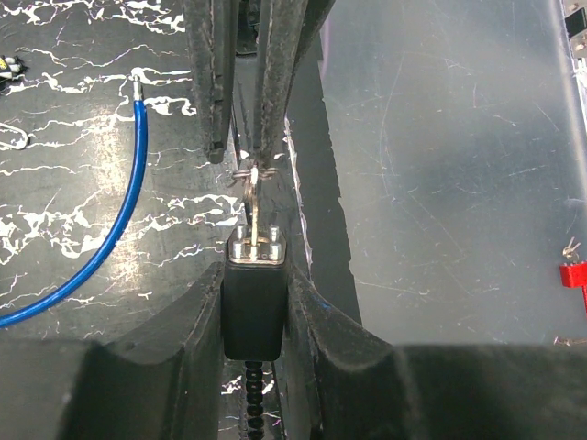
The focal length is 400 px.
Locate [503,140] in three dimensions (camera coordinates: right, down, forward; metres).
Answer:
(0.290, -0.110, 0.574)

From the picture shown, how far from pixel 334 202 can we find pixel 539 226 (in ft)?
0.985

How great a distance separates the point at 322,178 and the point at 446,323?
0.820 feet

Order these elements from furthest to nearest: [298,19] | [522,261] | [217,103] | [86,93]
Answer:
[522,261]
[86,93]
[217,103]
[298,19]

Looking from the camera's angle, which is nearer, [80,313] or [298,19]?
[298,19]

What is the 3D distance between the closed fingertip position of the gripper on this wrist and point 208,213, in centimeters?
33.5

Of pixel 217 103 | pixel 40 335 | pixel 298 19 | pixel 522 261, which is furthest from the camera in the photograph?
pixel 522 261

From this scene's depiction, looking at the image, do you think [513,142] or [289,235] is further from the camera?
[513,142]

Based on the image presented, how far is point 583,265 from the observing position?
570mm

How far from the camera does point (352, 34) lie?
531mm

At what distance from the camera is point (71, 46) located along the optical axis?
44.5 cm

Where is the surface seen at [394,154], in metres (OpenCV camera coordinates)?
(0.131, -0.086, 0.533)

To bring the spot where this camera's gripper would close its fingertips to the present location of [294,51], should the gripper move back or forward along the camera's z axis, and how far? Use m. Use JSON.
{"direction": "back", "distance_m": 0.061}

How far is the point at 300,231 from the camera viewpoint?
0.496 m

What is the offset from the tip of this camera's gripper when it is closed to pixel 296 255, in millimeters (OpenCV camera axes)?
(18, 24, 343)

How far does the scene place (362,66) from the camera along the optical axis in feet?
1.742

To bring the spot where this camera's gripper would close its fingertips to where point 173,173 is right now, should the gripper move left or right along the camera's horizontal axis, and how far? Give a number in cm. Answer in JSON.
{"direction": "left", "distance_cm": 12.8}

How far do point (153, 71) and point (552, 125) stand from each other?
0.554 meters

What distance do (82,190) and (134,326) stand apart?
16.9cm

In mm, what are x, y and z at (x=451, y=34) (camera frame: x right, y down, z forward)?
(217, -257, 566)

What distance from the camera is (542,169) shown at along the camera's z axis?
0.585 m

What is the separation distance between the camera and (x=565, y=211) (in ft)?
1.935

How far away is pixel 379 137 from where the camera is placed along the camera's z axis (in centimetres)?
52.9

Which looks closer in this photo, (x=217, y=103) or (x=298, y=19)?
(x=298, y=19)

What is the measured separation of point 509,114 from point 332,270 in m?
0.339

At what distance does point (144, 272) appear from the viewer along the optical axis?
1.469ft

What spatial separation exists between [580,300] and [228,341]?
25.05 inches
